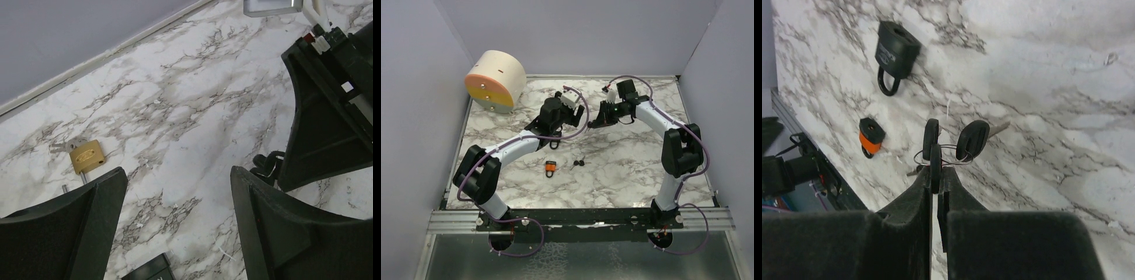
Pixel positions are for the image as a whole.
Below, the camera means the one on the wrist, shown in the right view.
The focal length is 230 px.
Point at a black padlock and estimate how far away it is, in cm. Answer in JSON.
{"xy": [897, 49], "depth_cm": 25.8}
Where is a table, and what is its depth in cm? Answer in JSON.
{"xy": [1042, 117], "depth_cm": 20.4}
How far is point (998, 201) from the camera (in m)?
0.258
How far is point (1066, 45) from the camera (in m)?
0.178
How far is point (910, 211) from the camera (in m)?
0.077
